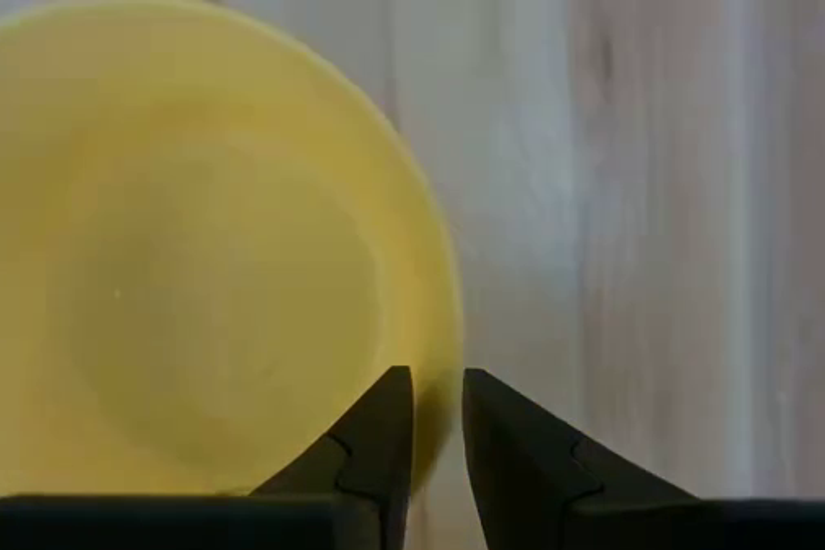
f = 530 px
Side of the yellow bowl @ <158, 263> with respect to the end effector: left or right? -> Left.
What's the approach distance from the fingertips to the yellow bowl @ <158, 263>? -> Roughly 3.8 cm.
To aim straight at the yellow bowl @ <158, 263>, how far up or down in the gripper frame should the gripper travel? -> 1.5 cm up.
